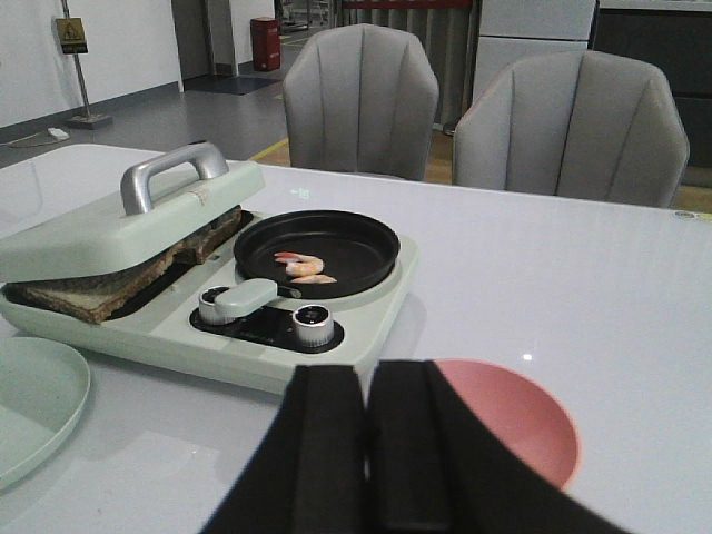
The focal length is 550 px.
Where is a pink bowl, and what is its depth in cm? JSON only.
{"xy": [527, 419], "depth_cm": 38.3}
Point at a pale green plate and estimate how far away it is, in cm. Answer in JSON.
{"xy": [46, 378], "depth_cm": 47.3}
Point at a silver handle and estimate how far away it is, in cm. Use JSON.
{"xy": [204, 156], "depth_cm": 54.3}
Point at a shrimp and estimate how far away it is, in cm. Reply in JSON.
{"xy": [300, 266], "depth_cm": 52.8}
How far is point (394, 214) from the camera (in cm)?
81.1
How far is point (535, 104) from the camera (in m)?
1.282
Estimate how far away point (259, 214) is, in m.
0.661
